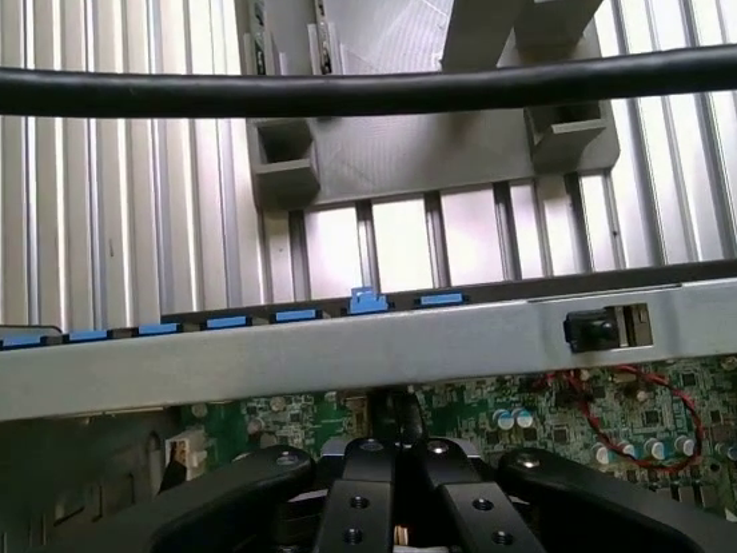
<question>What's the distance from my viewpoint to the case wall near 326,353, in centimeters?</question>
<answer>Maybe 12.2 centimeters.</answer>
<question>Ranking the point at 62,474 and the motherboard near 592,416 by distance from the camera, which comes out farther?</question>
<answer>The farther one is the motherboard near 592,416.</answer>
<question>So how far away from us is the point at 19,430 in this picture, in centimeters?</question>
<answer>Roughly 16.1 centimeters.</answer>
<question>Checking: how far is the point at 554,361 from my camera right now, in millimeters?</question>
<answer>Estimated at 121 millimeters.</answer>
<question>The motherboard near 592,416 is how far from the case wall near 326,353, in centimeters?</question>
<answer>They're about 19.4 centimeters apart.</answer>
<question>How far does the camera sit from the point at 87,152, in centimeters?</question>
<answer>It's roughly 30.7 centimeters from the lens.</answer>
